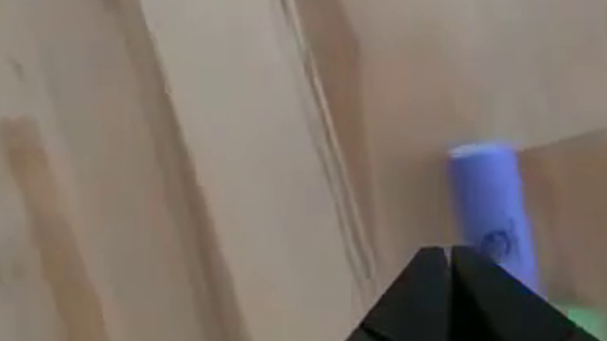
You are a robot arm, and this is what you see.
1. Verify: the spot at pixel [229, 115] has smaller depth from the camera than the purple marker at [493, 214]. Reply YES or NO.
NO
2. Tell me how far it is between the purple marker at [493, 214] and the spot at pixel [187, 293]. Report lengths in centimeters. Answer in a sentence.
Measured in 3D, the distance from the purple marker at [493, 214] to the spot at pixel [187, 293] is 9.6 centimetres.
3. Estimate how far from the lens the spot at pixel [121, 80] is. Report lengths in centimeters. Answer in a sentence.
The z-distance from the camera to the spot at pixel [121, 80] is 19.3 centimetres.
4. depth from camera for the spot at pixel [59, 295]
Report lengths in centimeters. Answer in a sentence.
The spot at pixel [59, 295] lies at roughly 20.8 centimetres from the camera.
5. How long would a straight line from the spot at pixel [146, 310] to the spot at pixel [229, 115] be, in centimeters? Reply in plain English.
Straight-line distance, the spot at pixel [146, 310] to the spot at pixel [229, 115]: 6.7 centimetres.
